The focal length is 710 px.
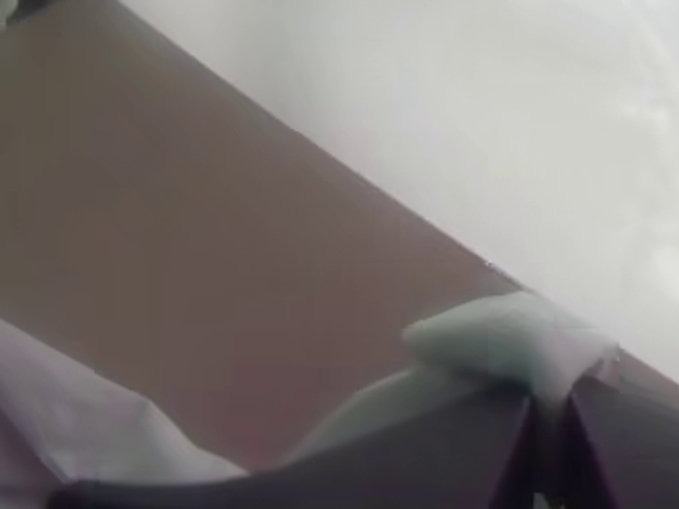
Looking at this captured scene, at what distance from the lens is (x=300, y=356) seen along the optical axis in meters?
0.442

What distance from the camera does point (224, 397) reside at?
425 mm

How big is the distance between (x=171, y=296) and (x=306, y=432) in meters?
0.139

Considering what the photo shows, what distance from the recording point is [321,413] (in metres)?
0.415

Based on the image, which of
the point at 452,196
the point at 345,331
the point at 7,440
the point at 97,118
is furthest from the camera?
the point at 452,196

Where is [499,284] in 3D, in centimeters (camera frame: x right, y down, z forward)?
(10.8, 2.0, 46.9)

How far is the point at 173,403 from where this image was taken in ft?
1.391

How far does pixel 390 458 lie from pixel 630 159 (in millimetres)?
596

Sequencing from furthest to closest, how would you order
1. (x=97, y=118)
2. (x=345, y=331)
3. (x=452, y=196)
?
(x=452, y=196), (x=97, y=118), (x=345, y=331)

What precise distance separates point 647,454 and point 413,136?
75.7 centimetres

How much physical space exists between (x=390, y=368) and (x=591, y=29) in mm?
351

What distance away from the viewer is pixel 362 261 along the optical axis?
48.9cm

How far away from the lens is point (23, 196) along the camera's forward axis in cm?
55.1

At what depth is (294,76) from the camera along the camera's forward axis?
914 millimetres

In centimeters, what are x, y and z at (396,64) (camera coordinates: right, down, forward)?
(5.9, -21.0, 76.5)

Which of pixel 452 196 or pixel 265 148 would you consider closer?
pixel 265 148

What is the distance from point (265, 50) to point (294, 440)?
2.144 feet

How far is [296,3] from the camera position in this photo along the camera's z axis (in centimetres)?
84.1

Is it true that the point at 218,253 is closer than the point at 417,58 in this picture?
Yes

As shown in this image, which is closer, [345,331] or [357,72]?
[345,331]

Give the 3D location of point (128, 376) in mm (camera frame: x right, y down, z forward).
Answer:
(-140, 77, 438)

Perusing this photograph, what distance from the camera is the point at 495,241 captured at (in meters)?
0.776

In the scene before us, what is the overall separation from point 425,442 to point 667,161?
1.884ft
